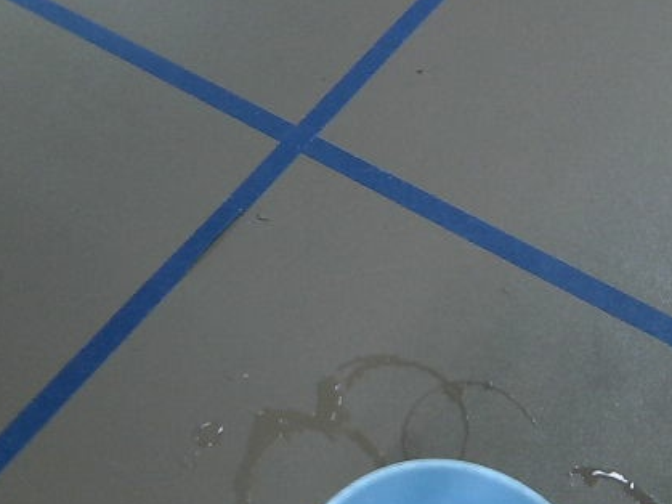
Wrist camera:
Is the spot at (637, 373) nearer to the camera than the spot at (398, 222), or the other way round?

The spot at (637, 373).

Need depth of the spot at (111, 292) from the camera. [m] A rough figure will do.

Approximately 0.27 m.

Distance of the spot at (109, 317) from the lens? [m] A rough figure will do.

Approximately 0.26 m.

